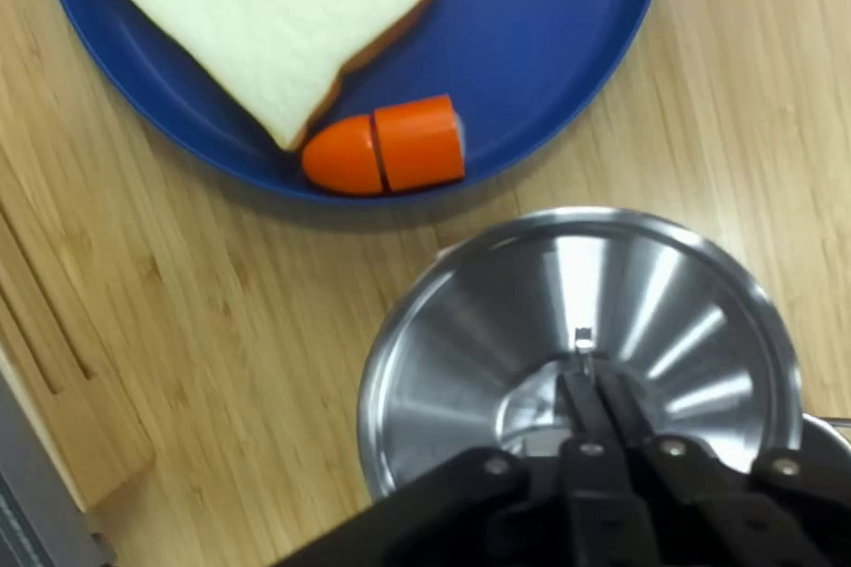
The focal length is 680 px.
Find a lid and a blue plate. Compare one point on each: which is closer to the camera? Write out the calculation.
Lid: pixel (597, 281), depth ≈ 17.5 cm
Blue plate: pixel (522, 57), depth ≈ 28.9 cm
Comparison: 17.5 < 28.9
Closer: lid
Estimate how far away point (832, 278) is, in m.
0.31
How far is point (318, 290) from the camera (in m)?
0.30
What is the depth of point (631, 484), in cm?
11.3
